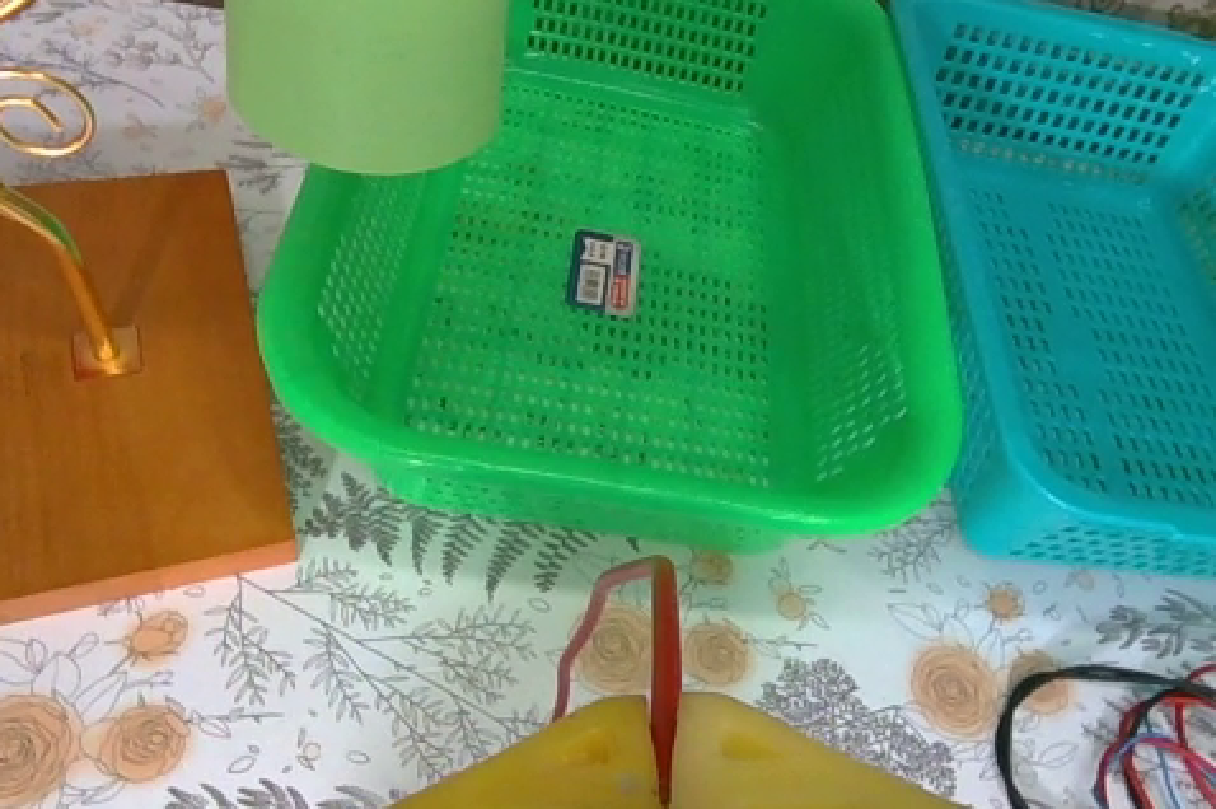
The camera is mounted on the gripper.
### Could you estimate how far the green basket at (705, 92) is from the camera, in cm? Answer in JSON.
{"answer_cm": 61.4}

### Test: the small sticker width greater than 5 cm? Answer in JSON.
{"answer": false}

### Measure the wooden block at (90, 489) to the blue basket at (1209, 349), straight line. (in cm) Answer in JSON.
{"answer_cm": 58.6}

### Depth estimate for the small sticker, please. (in cm) Answer in JSON.
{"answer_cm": 51.4}

